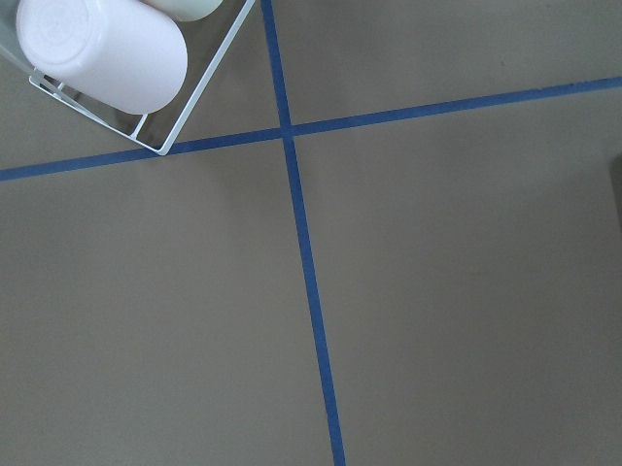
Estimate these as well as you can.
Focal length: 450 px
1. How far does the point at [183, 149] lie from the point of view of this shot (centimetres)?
~40.3 centimetres
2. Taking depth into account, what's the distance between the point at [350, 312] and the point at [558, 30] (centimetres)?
~32.4 centimetres
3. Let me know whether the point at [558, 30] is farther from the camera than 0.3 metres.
yep
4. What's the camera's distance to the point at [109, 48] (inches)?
~9.8 inches
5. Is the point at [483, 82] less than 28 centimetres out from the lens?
nope
